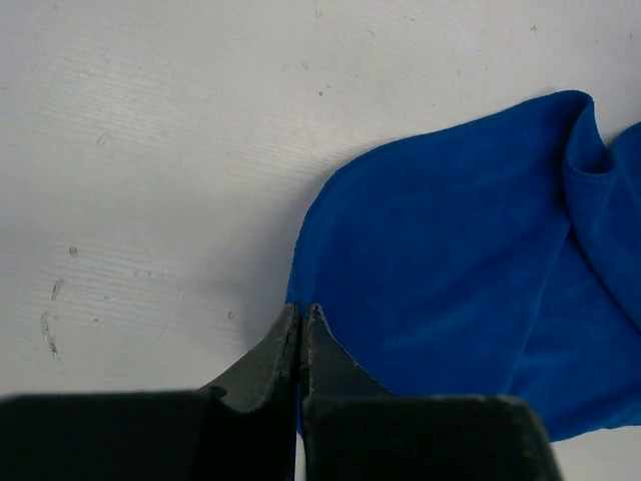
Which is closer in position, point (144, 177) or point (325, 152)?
point (144, 177)

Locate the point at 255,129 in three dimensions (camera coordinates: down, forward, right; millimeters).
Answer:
(-66, 226, -41)

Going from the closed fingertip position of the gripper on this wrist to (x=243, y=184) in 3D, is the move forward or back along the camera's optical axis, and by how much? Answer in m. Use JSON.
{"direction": "forward", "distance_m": 0.080}

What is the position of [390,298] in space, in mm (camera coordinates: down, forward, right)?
(36, 256, 41)

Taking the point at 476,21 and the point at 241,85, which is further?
the point at 476,21

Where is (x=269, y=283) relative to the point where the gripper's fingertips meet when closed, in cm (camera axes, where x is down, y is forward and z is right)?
(0.0, 9.2, -2.7)

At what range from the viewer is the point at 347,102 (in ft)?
0.779

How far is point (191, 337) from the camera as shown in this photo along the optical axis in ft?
0.760

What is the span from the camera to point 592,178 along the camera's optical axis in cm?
26.3

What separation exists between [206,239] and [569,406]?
0.311 meters

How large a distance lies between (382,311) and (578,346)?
17.5cm

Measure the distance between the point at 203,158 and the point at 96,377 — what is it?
0.456 feet

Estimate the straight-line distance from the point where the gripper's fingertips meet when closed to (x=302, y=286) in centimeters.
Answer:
8.0

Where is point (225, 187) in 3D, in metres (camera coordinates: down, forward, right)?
(-0.032, 0.226, -0.058)

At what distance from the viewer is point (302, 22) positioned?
0.737 feet

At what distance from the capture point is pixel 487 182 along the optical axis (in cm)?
26.5

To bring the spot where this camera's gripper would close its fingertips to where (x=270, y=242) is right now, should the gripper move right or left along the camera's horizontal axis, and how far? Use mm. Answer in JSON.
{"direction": "left", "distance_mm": 26}

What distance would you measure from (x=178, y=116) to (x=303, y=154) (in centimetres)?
7.3

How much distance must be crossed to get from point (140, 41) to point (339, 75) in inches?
4.34

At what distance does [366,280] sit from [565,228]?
0.507 ft

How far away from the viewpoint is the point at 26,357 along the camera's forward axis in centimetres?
21.1

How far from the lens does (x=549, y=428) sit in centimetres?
31.0

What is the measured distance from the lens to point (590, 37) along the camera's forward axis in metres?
0.277

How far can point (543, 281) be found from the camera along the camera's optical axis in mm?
278
